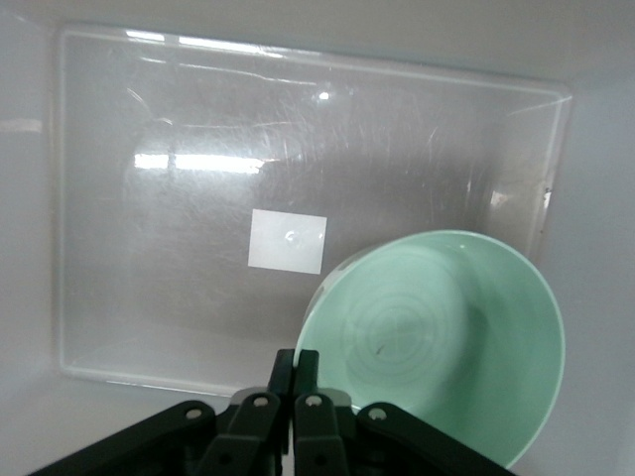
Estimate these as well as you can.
the spot at pixel [437, 132] depth ... 22 cm
the spot at pixel [286, 114] to the spot at pixel [165, 412] dist ... 17 cm
Euclidean distance the spot at pixel [37, 25] to the spot at pixel [569, 266] ... 32 cm
the spot at pixel [437, 132] ↔ the spot at pixel [168, 391] distance ... 23 cm
the spot at pixel [286, 114] camera range ... 22 cm
the spot at pixel [168, 391] depth estimate ... 25 cm
